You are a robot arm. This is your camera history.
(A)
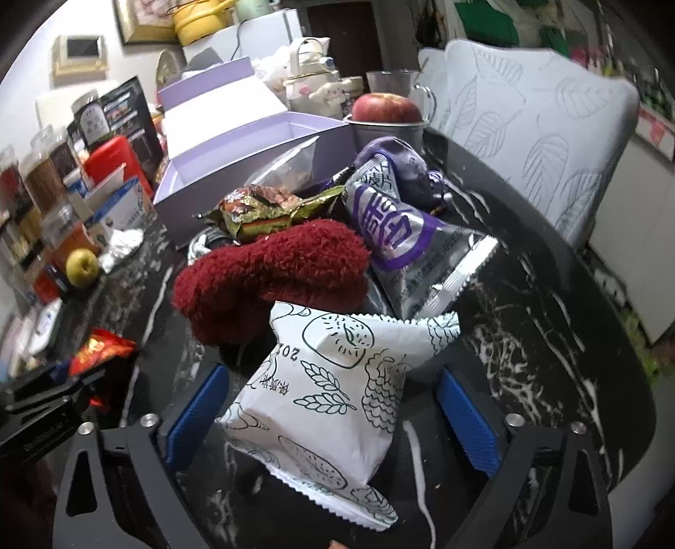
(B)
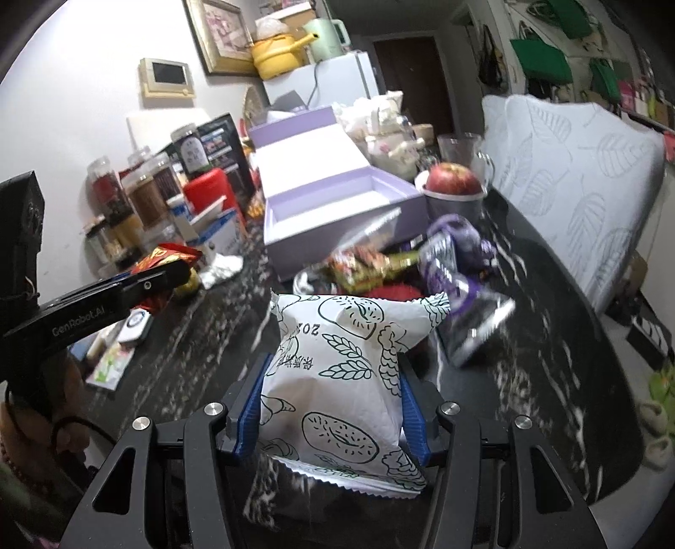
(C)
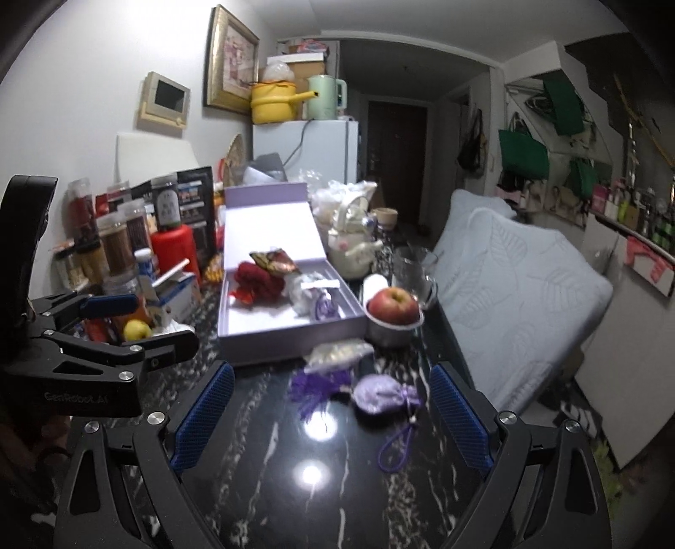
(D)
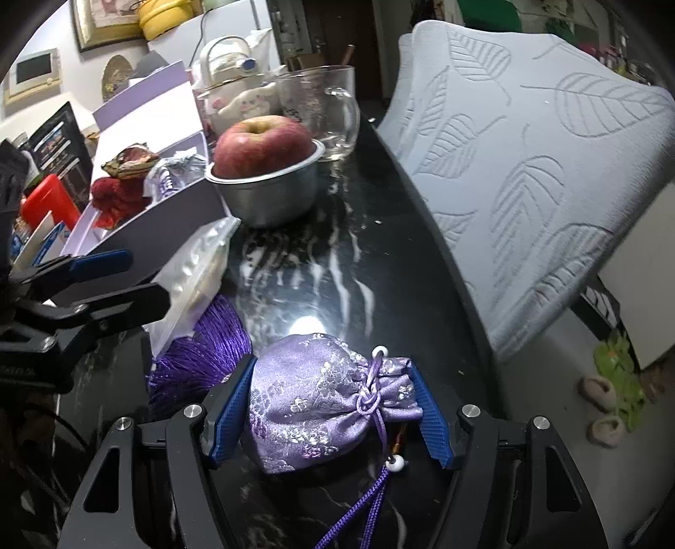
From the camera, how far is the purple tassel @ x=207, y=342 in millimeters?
140 mm
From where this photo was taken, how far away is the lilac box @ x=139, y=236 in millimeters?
174 mm
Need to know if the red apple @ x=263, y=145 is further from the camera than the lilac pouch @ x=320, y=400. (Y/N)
Y
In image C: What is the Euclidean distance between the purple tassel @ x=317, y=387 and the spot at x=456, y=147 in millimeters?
3369 mm
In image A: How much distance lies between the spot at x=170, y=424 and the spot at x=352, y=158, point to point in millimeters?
289 mm
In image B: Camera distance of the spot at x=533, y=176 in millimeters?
390 mm
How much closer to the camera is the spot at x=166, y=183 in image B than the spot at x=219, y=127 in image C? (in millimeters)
513 mm
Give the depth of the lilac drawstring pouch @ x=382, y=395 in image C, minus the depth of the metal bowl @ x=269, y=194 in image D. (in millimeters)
114 mm
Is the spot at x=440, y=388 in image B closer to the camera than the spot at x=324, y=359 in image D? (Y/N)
N
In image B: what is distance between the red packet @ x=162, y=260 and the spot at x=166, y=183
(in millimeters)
332 mm
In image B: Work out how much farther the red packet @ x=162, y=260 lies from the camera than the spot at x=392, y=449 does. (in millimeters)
81 mm
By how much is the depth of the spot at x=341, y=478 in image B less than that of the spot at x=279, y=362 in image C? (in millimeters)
282 mm
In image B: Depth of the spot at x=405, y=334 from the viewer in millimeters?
109 mm
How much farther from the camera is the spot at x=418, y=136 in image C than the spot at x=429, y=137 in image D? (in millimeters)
2959 mm
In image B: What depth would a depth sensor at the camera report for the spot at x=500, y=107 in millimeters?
651 mm
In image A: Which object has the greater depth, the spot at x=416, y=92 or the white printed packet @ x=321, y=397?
The spot at x=416, y=92
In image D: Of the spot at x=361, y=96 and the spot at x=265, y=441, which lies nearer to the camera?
The spot at x=265, y=441
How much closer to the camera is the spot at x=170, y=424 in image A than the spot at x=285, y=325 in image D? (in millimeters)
89 mm
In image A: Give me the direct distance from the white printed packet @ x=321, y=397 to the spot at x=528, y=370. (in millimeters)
114 mm
